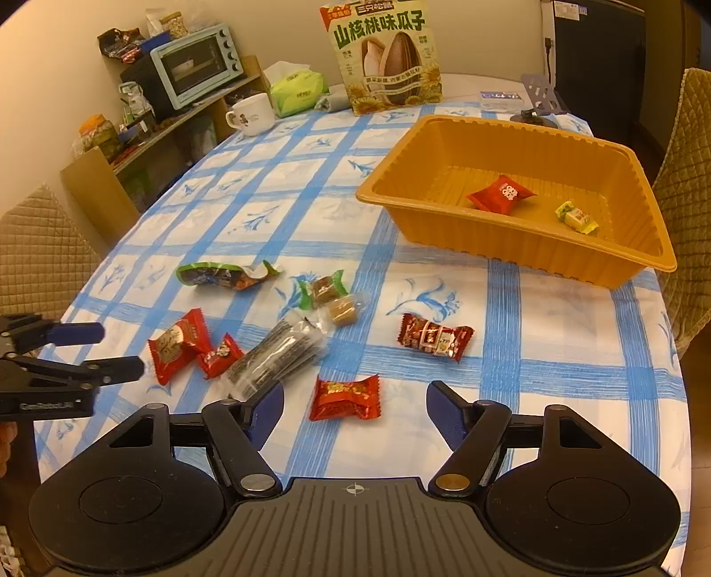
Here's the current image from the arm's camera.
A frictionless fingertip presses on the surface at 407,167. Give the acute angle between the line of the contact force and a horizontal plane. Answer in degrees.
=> approx. 17 degrees
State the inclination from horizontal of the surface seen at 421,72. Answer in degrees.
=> approx. 86 degrees
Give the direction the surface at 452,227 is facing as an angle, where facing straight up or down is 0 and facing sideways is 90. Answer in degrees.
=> approx. 73 degrees
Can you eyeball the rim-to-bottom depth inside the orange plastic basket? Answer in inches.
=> approx. 2.5 inches
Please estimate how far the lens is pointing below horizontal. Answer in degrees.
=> approx. 46 degrees
